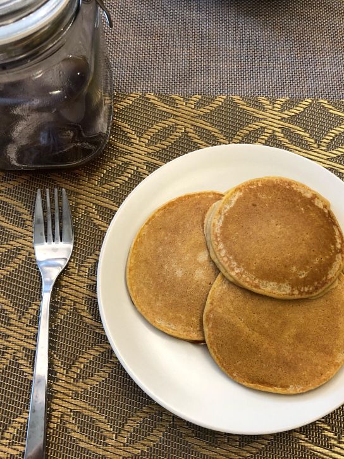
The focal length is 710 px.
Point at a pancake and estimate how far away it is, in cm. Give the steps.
Position in the image: (173, 266)
Edge pixels: (168, 333), (181, 196)
Apparent size = √((181 − 168)² + (333 − 196)²) = 138 px
True size ≈ 9.8 cm
Distance from the camera = focal length × true size / apparent size = 710 × 9.8 / 138 = 50.4 cm
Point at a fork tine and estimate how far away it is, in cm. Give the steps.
Position in the image: (66, 219)
Edge pixels: (64, 188), (68, 242)
Apparent size = √((68 − 64)² + (242 − 188)²) = 54 px
True size ≈ 4.1 cm
Distance from the camera = focal length × true size / apparent size = 710 × 4.1 / 54 = 53.9 cm
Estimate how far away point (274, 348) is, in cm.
49.2
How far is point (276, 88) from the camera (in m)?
0.608
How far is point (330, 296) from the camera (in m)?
0.502
